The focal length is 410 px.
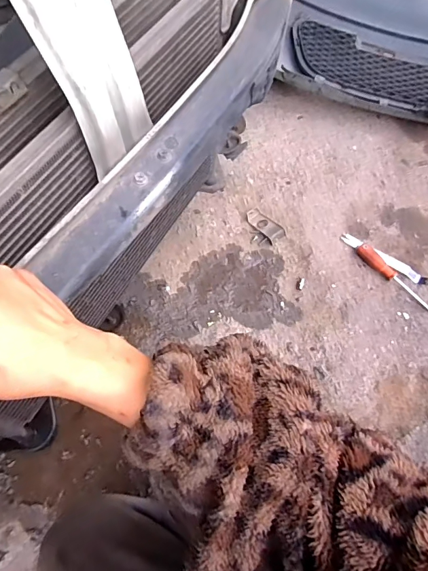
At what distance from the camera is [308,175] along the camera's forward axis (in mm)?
1110

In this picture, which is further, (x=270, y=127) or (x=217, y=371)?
(x=270, y=127)

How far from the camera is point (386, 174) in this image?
1124mm

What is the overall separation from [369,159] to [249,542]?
3.633ft

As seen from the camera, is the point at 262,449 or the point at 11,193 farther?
the point at 11,193

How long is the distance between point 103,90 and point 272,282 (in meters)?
0.690

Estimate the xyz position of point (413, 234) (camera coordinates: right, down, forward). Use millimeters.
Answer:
(524, -133, 1044)

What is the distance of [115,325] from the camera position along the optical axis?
0.683 m

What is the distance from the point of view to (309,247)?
1.014 m

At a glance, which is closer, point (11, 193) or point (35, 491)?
point (11, 193)

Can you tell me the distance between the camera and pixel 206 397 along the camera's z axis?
257 mm

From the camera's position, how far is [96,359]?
275 mm

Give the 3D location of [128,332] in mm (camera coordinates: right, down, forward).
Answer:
(-186, 103, 906)

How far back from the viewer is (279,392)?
292 millimetres

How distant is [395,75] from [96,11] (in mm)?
1194

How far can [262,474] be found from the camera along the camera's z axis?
265 millimetres

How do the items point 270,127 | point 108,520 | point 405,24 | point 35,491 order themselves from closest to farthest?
point 108,520, point 35,491, point 270,127, point 405,24

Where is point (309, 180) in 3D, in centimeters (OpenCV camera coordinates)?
(26.1, -28.6, 110.0)

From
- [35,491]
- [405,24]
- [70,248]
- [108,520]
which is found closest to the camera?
[70,248]

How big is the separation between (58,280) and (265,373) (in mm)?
197

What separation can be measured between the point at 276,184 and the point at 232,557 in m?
0.961

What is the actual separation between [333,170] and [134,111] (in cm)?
84.5

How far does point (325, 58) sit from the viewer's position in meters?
1.205
